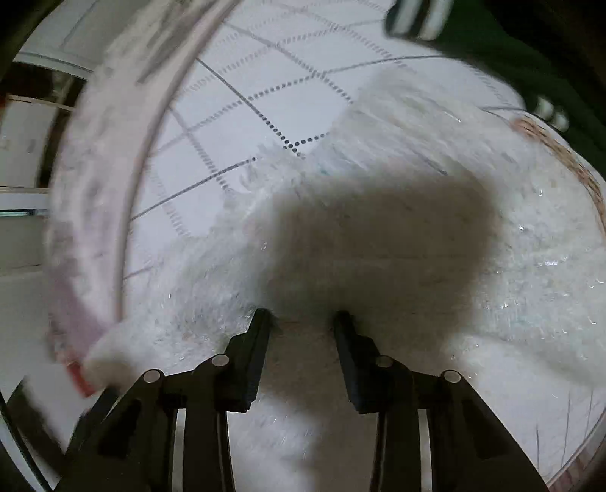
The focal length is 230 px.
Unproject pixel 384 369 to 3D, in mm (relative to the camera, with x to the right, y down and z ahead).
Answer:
(26, 37, 68)

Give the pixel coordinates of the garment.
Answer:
[378,235]

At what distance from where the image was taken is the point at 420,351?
0.10 meters

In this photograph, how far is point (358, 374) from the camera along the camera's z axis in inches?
2.72

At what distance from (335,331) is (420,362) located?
0.05 meters

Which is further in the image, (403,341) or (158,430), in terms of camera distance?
(403,341)

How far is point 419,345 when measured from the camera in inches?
3.77

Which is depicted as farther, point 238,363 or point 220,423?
point 238,363

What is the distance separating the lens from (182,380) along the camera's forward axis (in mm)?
66

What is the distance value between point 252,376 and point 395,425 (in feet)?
0.17

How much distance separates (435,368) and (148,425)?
0.392 feet

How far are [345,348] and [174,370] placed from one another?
0.11 metres

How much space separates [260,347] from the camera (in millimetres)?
95

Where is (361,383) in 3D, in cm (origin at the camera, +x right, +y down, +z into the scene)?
(1.8, 4.0, 6.6)

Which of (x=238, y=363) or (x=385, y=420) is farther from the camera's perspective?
(x=238, y=363)

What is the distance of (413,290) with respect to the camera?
3.87 inches

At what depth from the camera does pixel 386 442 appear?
43 millimetres

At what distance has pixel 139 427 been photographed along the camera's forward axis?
0.133 ft
